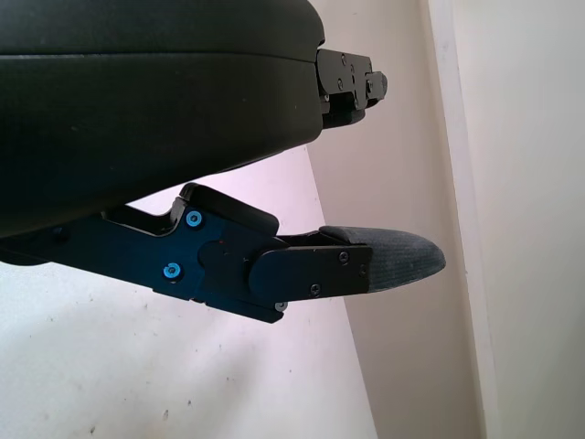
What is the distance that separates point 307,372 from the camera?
1.558 ft

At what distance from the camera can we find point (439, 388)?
0.701 m

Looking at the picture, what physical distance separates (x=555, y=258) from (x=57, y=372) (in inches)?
26.05

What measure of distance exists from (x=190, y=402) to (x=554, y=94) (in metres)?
0.584

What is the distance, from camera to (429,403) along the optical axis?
719 millimetres

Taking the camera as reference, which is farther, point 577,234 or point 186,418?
point 577,234

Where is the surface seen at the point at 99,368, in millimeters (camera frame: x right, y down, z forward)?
(-110, 87, 204)

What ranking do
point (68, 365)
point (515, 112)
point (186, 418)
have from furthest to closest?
1. point (515, 112)
2. point (186, 418)
3. point (68, 365)

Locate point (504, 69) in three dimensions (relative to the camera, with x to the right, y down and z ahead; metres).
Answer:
(0.298, -0.205, 0.498)

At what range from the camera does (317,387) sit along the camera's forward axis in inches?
19.51

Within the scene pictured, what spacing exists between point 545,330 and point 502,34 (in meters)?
0.483

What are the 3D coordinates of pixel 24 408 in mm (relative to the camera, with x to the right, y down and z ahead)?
(-124, 89, 166)

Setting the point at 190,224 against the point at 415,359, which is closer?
the point at 190,224

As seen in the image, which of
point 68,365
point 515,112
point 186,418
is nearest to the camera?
point 68,365

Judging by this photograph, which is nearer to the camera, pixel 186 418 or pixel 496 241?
pixel 186 418

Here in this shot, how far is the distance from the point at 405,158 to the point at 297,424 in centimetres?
40.9

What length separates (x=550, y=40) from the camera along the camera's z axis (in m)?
0.474

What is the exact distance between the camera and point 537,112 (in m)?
0.505

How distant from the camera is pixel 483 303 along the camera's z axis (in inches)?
23.84

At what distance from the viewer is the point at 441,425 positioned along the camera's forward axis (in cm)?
73.1

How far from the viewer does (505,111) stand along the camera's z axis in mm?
514

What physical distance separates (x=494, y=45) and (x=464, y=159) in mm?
159

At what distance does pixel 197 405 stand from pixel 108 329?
10.4 cm
